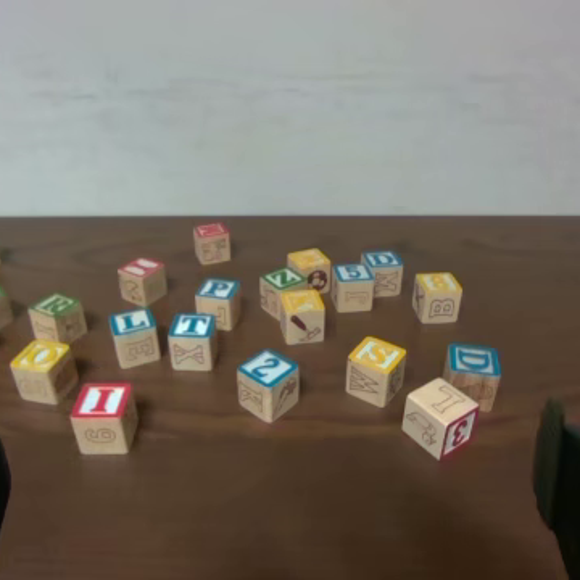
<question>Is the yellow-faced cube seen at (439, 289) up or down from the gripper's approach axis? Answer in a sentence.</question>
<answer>It's down.</answer>
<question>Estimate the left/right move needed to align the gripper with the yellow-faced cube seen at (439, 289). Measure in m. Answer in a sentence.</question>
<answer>It's 0.136 m to the right.</answer>
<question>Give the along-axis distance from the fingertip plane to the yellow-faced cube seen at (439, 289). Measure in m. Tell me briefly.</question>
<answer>About 0.311 m.</answer>
